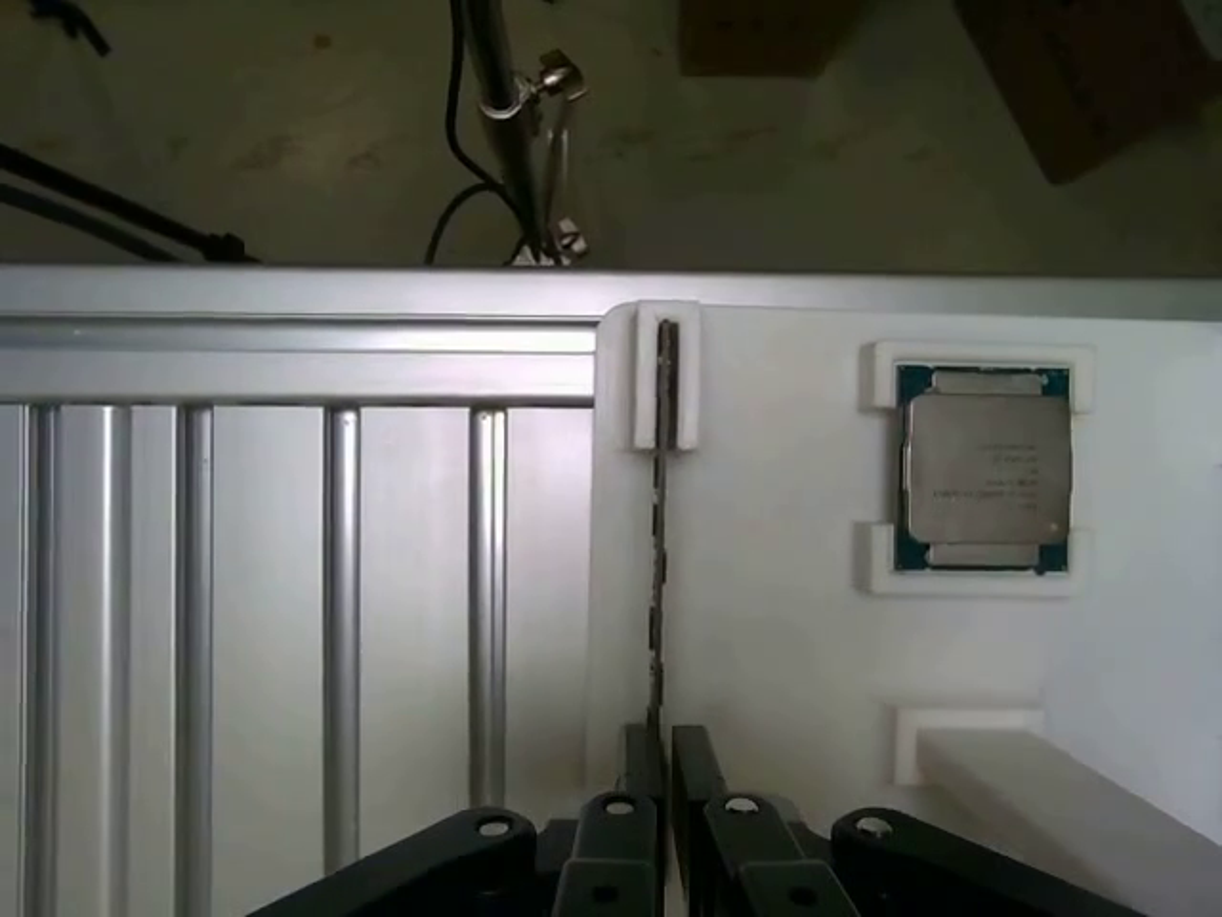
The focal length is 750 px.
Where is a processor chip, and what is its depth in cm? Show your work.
Pixel: (986, 463)
Endpoints: (982, 568), (987, 370)
Span in the image = √((987 − 982)² + (568 − 370)²) = 198 px
Physical span ≈ 5.0 cm
Distance = focal length × physical span / span in the image = 750 × 5.0 / 198 = 18.9 cm
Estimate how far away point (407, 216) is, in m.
1.04
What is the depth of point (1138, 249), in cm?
108.3
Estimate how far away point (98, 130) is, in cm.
103.8
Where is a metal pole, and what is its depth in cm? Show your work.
Pixel: (510, 132)
Endpoints: (485, 127), (532, 116)
Span in the image = √((532 − 485)² + (127 − 116)²) = 48 px
Physical span ≈ 2.5 cm
Distance = focal length × physical span / span in the image = 750 × 2.5 / 48 = 39.1 cm
